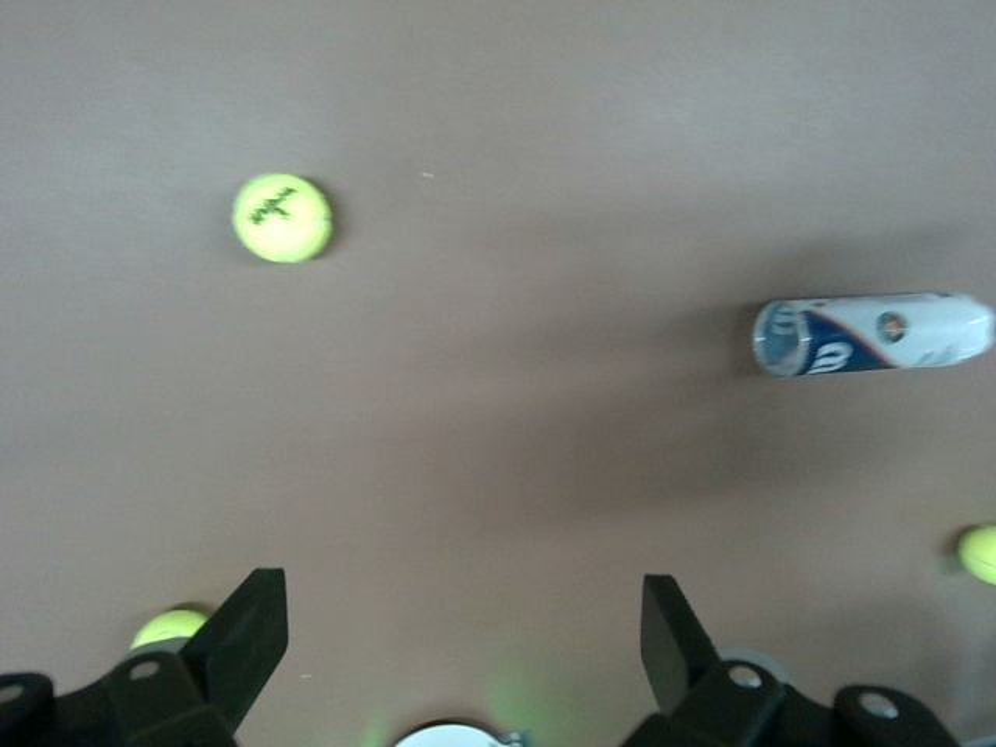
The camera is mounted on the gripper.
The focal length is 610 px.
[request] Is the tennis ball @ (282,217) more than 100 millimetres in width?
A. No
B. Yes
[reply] A
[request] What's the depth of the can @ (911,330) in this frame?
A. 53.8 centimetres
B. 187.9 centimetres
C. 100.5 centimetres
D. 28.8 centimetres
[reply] A
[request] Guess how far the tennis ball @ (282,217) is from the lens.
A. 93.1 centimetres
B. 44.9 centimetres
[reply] B
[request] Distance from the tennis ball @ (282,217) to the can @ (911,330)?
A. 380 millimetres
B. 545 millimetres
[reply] B
